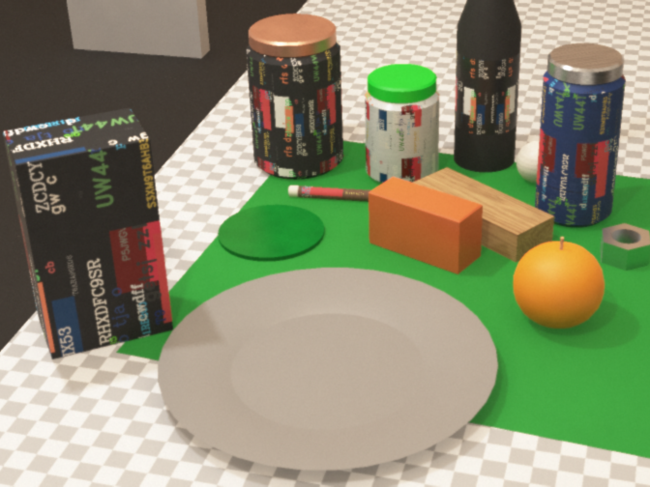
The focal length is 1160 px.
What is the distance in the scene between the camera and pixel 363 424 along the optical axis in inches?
31.36

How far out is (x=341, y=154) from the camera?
3.743ft

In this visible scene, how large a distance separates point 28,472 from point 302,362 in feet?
0.691

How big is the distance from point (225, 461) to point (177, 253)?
280mm

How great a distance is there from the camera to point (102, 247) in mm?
852

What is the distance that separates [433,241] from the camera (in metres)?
0.966

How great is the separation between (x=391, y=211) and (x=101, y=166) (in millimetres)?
269

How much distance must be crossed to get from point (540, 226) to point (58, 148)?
409mm

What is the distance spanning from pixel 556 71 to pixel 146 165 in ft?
1.170

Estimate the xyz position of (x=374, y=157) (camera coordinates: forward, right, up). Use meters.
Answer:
(1.095, 0.047, 0.081)

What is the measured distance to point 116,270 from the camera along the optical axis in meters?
0.865

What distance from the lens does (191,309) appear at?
0.935m

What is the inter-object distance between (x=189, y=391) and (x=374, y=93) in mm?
372

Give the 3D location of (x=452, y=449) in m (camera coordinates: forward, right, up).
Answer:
(0.778, 0.085, -0.138)

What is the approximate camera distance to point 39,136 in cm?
83.5

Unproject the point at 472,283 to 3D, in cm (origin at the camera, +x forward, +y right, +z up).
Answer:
(95.4, 12.1, -3.3)

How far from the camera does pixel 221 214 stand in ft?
3.509

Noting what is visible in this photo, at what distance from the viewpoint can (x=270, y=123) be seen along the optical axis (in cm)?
109.6
